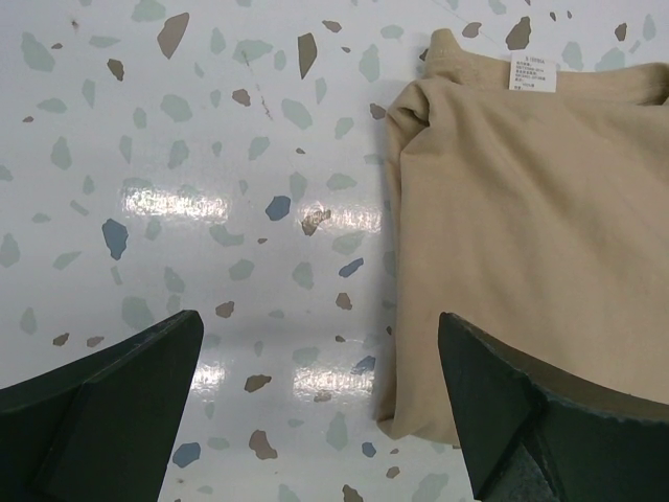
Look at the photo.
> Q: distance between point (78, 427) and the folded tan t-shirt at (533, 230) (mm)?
225mm
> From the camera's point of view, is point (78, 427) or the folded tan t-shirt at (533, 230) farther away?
the folded tan t-shirt at (533, 230)
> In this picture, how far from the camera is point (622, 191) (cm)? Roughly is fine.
25cm
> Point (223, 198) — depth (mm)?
227mm
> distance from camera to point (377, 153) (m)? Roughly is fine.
0.24m
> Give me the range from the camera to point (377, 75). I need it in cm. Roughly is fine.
24cm
